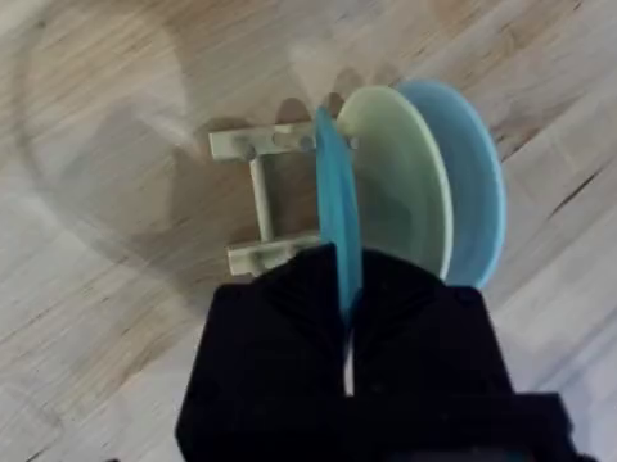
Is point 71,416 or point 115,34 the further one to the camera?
point 71,416

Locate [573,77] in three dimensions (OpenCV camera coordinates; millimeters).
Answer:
(188, -109, 319)

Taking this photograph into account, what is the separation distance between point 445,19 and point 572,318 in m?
0.252

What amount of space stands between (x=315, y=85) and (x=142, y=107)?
0.098 m

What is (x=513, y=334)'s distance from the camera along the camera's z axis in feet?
1.166

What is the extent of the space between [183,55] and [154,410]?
214 millimetres

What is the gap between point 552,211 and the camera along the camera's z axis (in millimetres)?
338

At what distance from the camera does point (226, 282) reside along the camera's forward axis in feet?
0.964

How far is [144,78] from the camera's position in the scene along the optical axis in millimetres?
260

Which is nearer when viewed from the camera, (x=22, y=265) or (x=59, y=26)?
(x=59, y=26)

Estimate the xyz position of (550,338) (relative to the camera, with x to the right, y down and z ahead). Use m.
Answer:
(0.194, 0.086, 0.365)

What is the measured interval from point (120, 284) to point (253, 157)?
0.350 feet

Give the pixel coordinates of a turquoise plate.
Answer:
(333, 212)

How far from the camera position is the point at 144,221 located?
10.87 inches

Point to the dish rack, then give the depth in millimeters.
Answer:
(262, 199), 282 millimeters

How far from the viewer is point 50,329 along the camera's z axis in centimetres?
27.8

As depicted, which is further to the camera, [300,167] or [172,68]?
[300,167]

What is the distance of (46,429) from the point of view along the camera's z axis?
11.39 inches

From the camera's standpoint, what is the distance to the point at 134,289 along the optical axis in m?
0.283
